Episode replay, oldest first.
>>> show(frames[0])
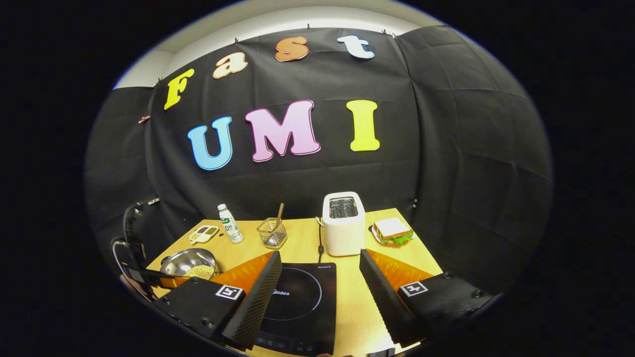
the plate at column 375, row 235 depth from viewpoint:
52.9 centimeters
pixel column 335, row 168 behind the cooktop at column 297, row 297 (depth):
55.9 centimeters
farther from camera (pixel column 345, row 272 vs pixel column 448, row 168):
pixel column 448, row 168
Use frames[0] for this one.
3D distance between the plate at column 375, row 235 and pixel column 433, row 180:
56.6 centimeters
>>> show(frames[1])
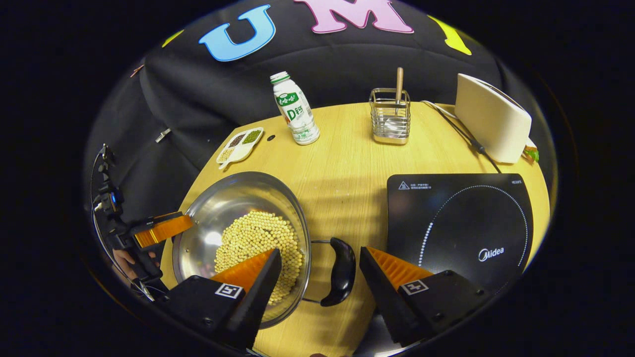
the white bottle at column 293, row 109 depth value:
29.2 centimeters
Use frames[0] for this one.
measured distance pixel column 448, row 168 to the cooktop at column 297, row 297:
92.4 centimeters
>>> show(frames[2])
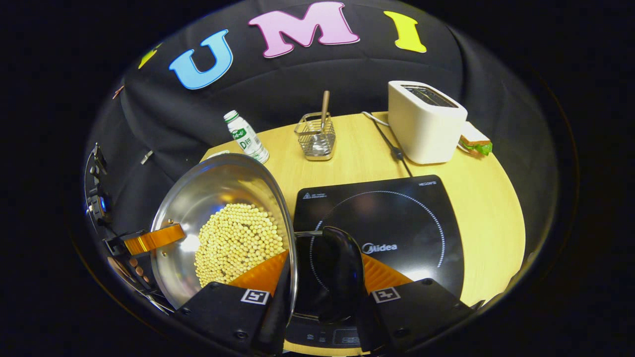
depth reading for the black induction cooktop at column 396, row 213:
22.1 centimeters
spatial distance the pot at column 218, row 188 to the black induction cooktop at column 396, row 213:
27.4 centimeters
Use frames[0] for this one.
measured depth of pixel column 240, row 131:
76.0 centimeters
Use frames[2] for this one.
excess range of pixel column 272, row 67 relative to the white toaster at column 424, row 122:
21.3 centimeters
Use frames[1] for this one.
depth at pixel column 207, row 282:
6.0 centimeters
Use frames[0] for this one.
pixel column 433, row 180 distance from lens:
75.4 centimeters
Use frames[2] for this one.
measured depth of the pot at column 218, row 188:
20.5 centimeters
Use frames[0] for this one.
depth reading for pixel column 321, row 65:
65.4 centimeters
